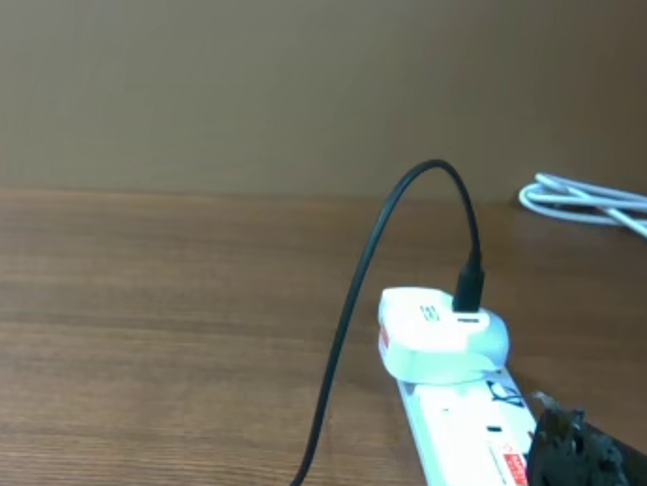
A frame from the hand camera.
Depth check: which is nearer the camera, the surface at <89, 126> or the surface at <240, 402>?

the surface at <240, 402>

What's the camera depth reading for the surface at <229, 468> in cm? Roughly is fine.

32 centimeters

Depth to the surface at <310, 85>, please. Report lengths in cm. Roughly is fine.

60 centimeters

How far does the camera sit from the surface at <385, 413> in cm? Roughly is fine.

38 centimeters

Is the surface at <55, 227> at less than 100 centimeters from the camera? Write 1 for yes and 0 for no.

1

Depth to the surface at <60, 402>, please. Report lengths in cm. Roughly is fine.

35 centimeters

